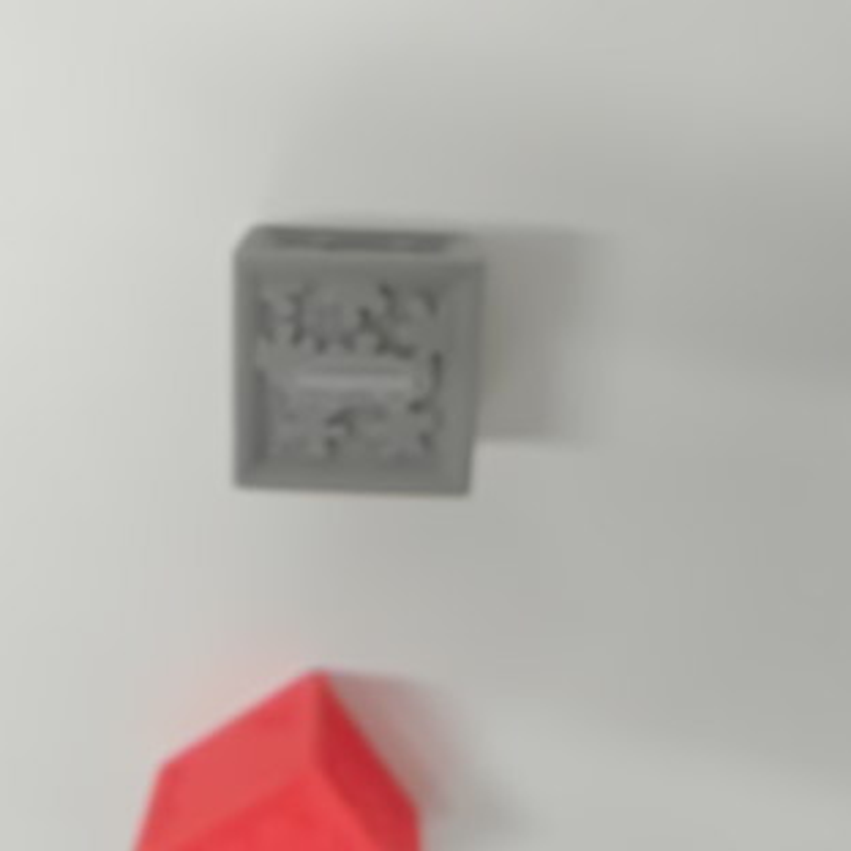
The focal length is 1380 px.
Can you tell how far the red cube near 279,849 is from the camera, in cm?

~33.8 centimetres

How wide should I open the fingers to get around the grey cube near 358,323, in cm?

~5.3 centimetres

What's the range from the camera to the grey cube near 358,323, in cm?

~30.3 centimetres

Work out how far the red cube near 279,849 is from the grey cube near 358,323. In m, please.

~0.131 metres

